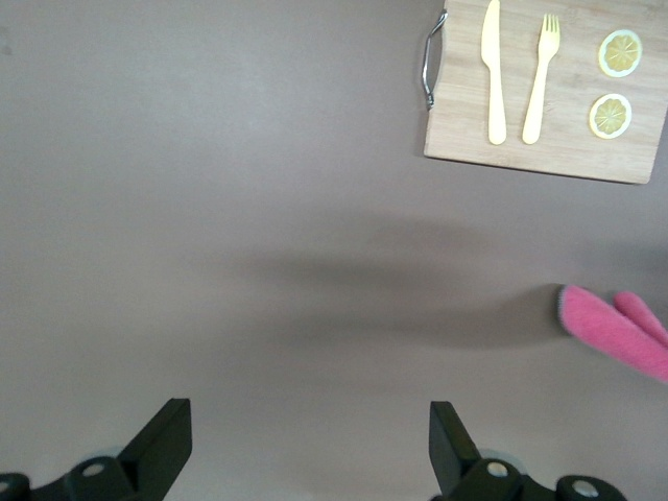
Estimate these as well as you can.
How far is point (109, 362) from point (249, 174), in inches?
12.7
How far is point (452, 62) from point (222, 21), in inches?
11.5
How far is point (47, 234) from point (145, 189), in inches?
5.4
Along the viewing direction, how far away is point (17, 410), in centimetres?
55.1
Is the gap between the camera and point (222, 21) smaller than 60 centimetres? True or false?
True.
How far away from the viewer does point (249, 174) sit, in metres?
0.525
